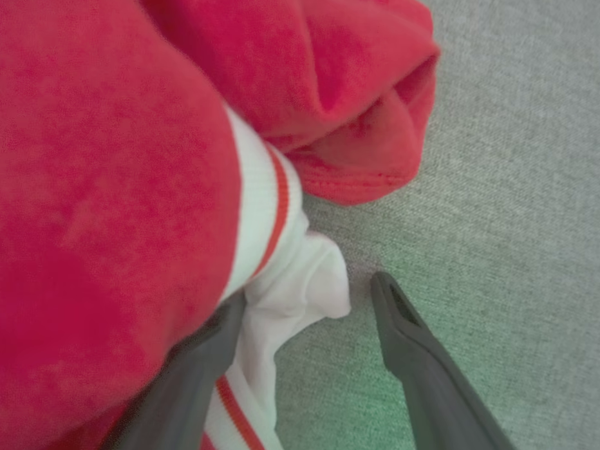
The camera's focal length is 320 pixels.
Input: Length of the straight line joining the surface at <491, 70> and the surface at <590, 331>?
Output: Just about 4.2 inches.
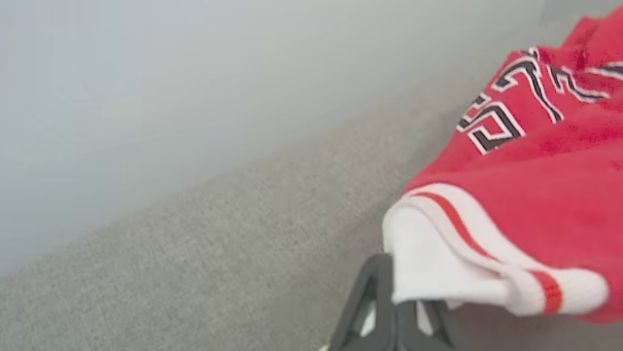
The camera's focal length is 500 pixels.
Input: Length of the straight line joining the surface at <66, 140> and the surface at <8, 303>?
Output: Just about 7.2 inches.
